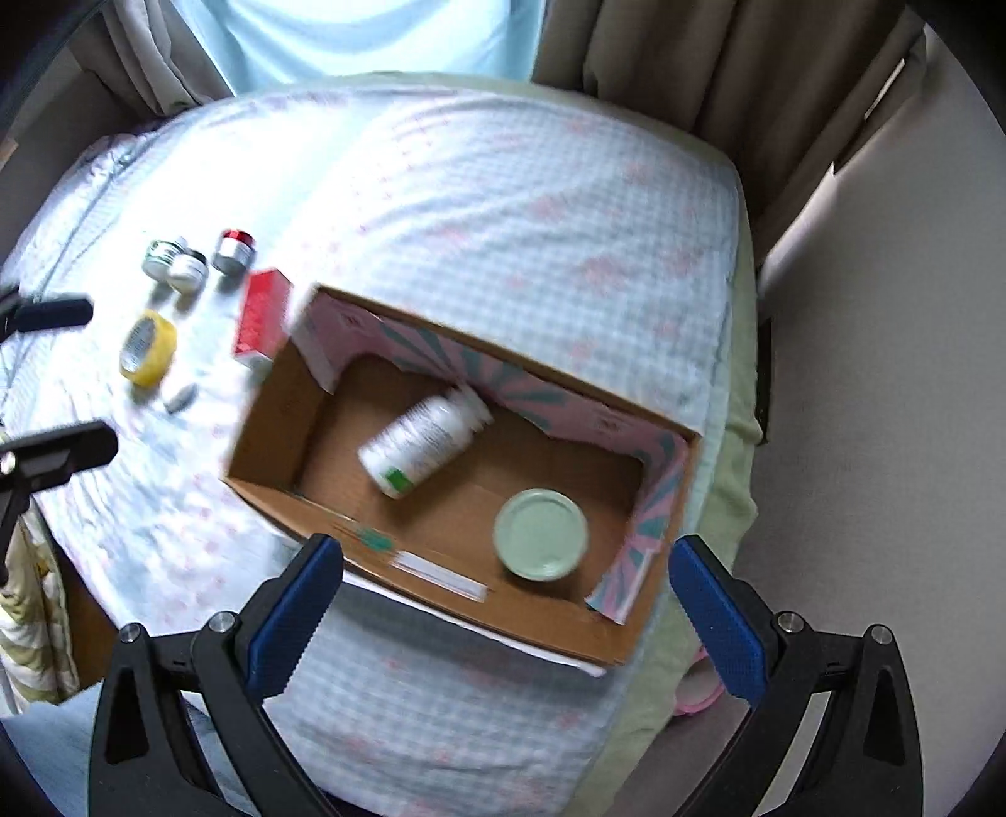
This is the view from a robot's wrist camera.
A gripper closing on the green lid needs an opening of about 7.0 centimeters.
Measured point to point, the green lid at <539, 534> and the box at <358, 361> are 23.1 centimeters apart.
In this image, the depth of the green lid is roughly 27.7 centimeters.
